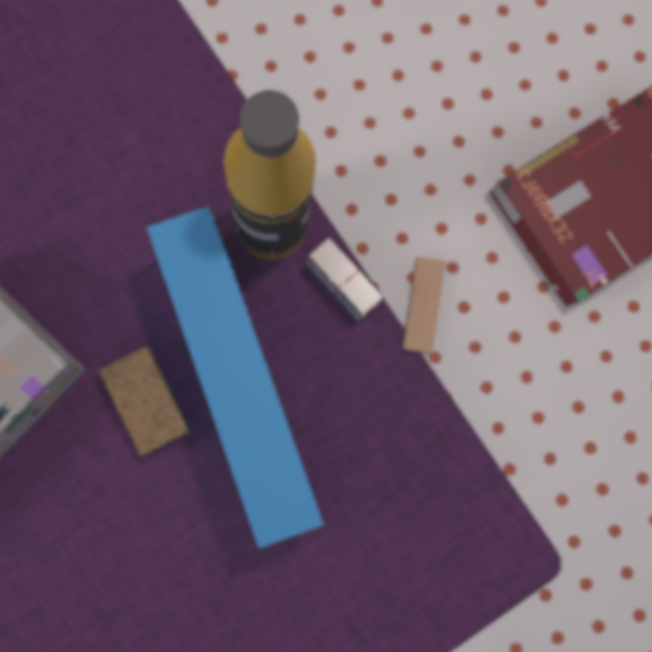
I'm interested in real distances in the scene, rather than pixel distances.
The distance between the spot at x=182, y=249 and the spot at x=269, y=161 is 4.1 inches.
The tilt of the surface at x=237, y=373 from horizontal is 0 degrees.
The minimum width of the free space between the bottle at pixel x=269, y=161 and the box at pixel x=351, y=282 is 0.6 inches.
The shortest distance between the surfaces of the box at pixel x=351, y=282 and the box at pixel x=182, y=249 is 2.2 inches.
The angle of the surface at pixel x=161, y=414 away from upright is 90 degrees.
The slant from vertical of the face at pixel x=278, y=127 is 90 degrees.
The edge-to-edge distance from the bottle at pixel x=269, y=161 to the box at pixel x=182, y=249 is 0.6 inches.
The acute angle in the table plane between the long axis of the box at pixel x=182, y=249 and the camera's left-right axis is 70 degrees.
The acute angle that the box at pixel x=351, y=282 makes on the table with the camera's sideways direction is 48 degrees.
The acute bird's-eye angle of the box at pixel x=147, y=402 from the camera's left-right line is 62 degrees.
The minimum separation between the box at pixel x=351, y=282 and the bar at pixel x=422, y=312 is 0.9 inches.
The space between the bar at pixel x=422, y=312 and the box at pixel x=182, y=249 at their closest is 4.1 inches.
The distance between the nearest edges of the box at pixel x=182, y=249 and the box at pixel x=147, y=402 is 1.0 inches.
